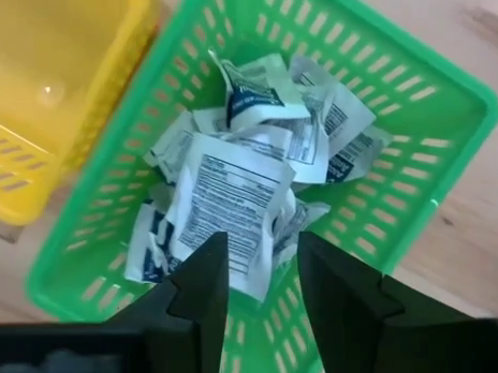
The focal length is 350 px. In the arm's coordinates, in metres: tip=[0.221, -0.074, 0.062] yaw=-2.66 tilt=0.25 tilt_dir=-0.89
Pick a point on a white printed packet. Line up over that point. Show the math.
White printed packet: pixel (233, 182)
Going straight down, the gripper lands at: (268, 231)
Offset right in the image ≈ -0.014 m
Offset up in the image ≈ 0.019 m
Image right, in the arm's axes = (cos(yaw), sin(yaw)) = (cos(-2.66), sin(-2.66)) = (-0.886, -0.463)
Image up, in the arm's axes = (-sin(yaw), cos(yaw)) = (0.463, -0.886)
Move = offset right · image right + offset up · image up = -0.014 · (-0.886, -0.463) + 0.019 · (0.463, -0.886) = (0.021, -0.010) m
Target = tip + move = (0.221, -0.074) + (0.021, -0.010) = (0.242, -0.084) m
Distance to move = √(0.021² + (-0.010)²) = 0.023 m
Already lined up (within 0.02 m)? 0.023 ≥ 0.02, so no
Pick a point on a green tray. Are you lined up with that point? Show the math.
Green tray: pixel (436, 107)
Going straight down, the gripper lands at: (268, 231)
Offset right in the image ≈ 0.066 m
Offset up in the image ≈ 0.049 m
Image right, in the arm's axes = (cos(yaw), sin(yaw)) = (cos(-2.66), sin(-2.66)) = (-0.886, -0.463)
Image up, in the arm's axes = (-sin(yaw), cos(yaw)) = (0.463, -0.886)
Move = offset right · image right + offset up · image up = 0.066 · (-0.886, -0.463) + 0.049 · (0.463, -0.886) = (-0.036, -0.074) m
Target = tip + move = (0.221, -0.074) + (-0.036, -0.074) = (0.185, -0.148) m
Distance to move = √((-0.036)² + (-0.074)²) = 0.082 m
Lined up (within 0.02 m)? 0.082 ≥ 0.02, so no
